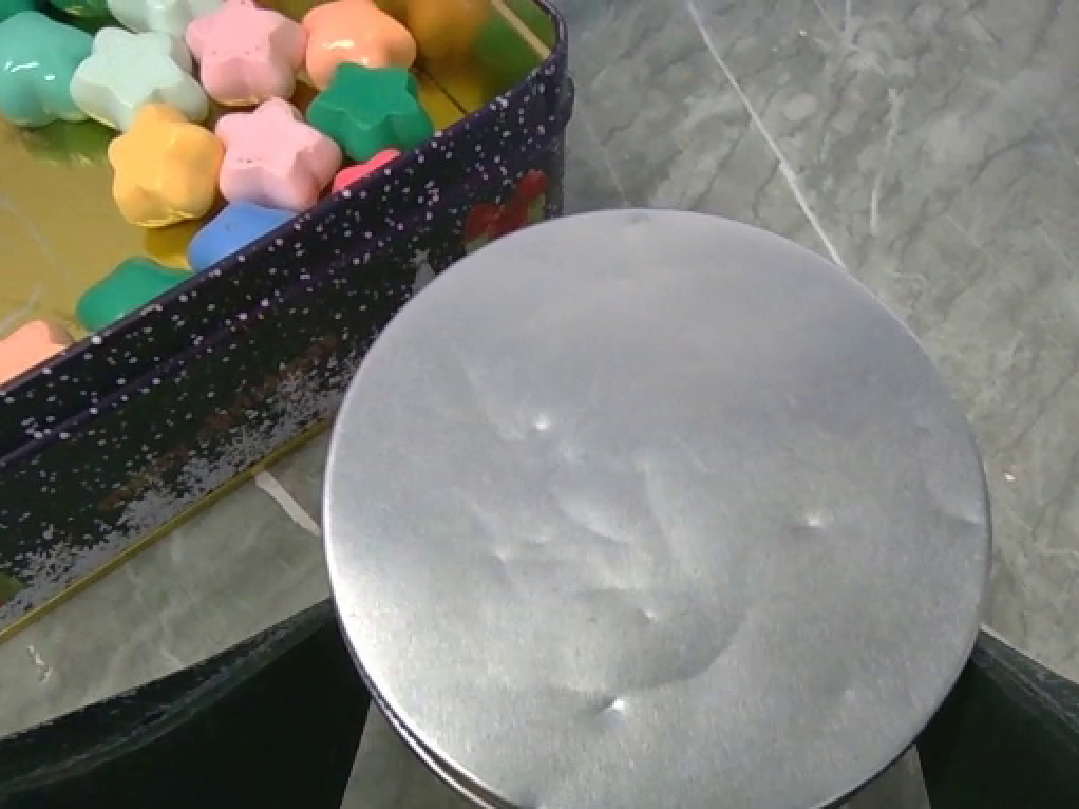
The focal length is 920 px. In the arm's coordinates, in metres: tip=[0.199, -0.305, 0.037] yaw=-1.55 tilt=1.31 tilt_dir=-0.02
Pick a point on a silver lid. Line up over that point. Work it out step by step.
Silver lid: pixel (655, 497)
Going straight down, the gripper lands at: (638, 619)
Gap right in the image ≈ -0.004 m
Gap up in the image ≈ 0.000 m
Image right, in the arm's axes = (cos(yaw), sin(yaw)) = (cos(-1.55), sin(-1.55)) = (0.021, -1.000)
Image up, in the arm's axes = (-sin(yaw), cos(yaw)) = (1.000, 0.021)
Move = gap right × image right + gap up × image up = -0.004 × (0.021, -1.000) + 0.000 × (1.000, 0.021) = (0.000, 0.004) m
New position = tip + move = (0.199, -0.305) + (0.000, 0.004) = (0.199, -0.301) m
Length of the move = √(0.000² + 0.004²) = 0.004 m
Already lined up (within 0.02 m)? 0.004 < 0.02, so yes
